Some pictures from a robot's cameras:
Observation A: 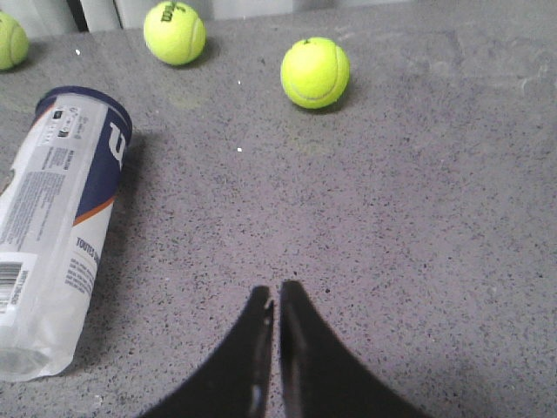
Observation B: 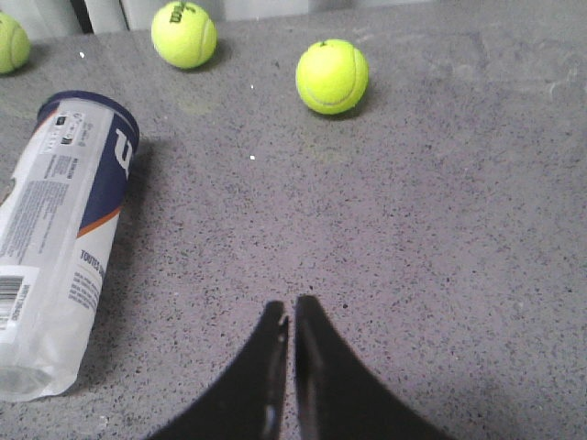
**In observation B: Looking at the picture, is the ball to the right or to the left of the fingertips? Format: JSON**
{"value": "left"}

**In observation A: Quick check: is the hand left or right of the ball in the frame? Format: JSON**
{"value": "right"}

